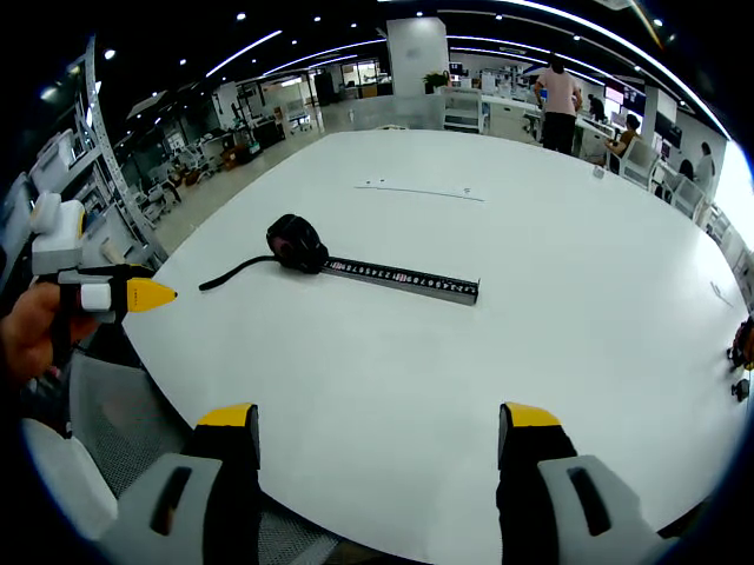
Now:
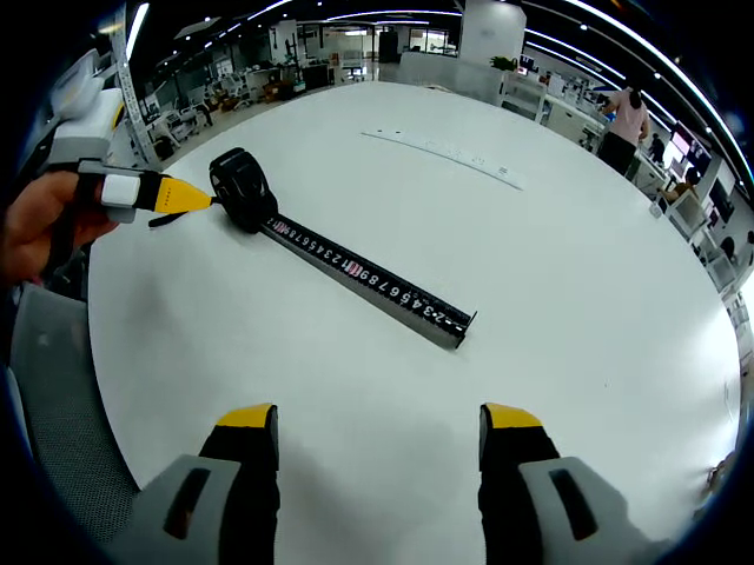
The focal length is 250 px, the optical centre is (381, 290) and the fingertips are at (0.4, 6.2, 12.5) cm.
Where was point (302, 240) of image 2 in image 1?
[358, 270]
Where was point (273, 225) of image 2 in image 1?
[331, 265]
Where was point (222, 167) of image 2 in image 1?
[285, 230]
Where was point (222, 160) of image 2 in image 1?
[282, 225]
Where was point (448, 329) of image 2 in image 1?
[467, 292]
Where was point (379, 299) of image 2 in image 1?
[421, 289]
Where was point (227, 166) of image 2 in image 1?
[291, 228]
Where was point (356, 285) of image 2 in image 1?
[405, 286]
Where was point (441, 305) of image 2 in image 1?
[459, 282]
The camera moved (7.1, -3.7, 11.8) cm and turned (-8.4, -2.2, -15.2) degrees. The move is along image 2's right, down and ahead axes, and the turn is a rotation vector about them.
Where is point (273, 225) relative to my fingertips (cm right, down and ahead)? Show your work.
In image 1: (331, 265)
Lens distortion: too large to triangulate
Depth by eye: about 23.8 cm
Right of the camera: about -11.3 cm
Down from the camera: about -6.8 cm
Offset = (right, down, depth) - fingertips = (-11.3, -6.8, 23.8) - (0.4, 6.2, 12.5) = (-11.7, -13.0, 11.3) cm
Between the fingers? no
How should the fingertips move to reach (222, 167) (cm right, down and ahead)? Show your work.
In image 1: (285, 230)
Lens distortion: too large to triangulate
Depth by eye: about 19.1 cm
Right of the camera: about -16.0 cm
Down from the camera: about -12.4 cm
Offset = (right, down, depth) - fingertips = (-16.0, -12.4, 19.1) - (0.4, 6.2, 12.5) = (-16.4, -18.6, 6.6) cm
Between the fingers? no
